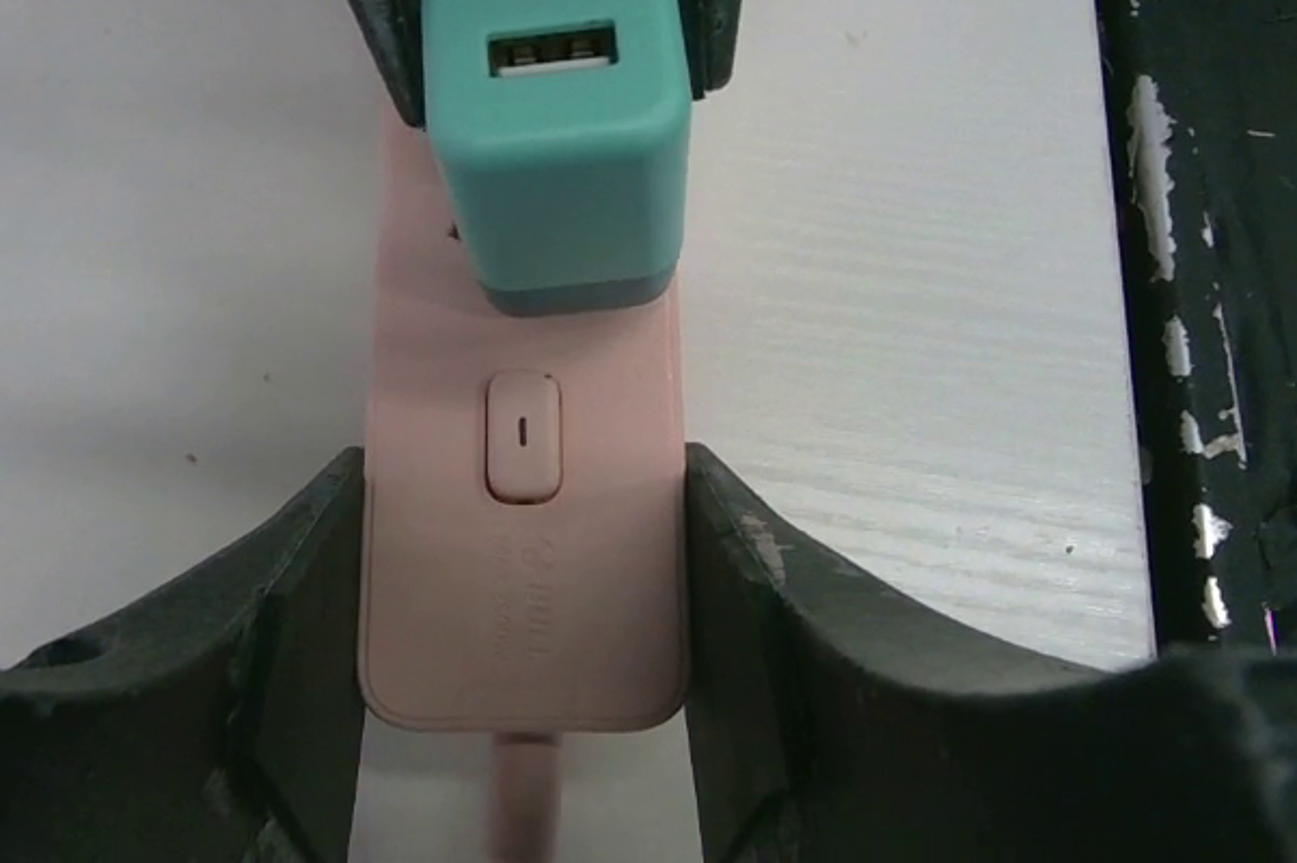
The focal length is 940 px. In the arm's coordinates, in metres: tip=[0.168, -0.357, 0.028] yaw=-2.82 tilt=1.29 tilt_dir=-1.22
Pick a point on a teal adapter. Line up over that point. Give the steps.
Teal adapter: at (555, 33)
Spot straight below the gripper: (529, 464)
Gap right in the image ≈ 0.011 m
Gap up in the image ≈ 0.022 m
Image right, in the arm's axes = (cos(yaw), sin(yaw)) = (cos(-2.82), sin(-2.82)) = (-0.949, -0.316)
Image up, in the arm's axes = (-sin(yaw), cos(yaw)) = (0.316, -0.949)
Move = gap right × image right + gap up × image up = 0.011 × (-0.949, -0.316) + 0.022 × (0.316, -0.949) = (-0.003, -0.024) m
Goal = tip + move = (0.168, -0.357) + (-0.003, -0.024) = (0.165, -0.381) m
Distance to move = √((-0.003)² + (-0.024)²) = 0.024 m
Lined up before the move (within 0.02 m)? 0.024 ≥ 0.02, so no
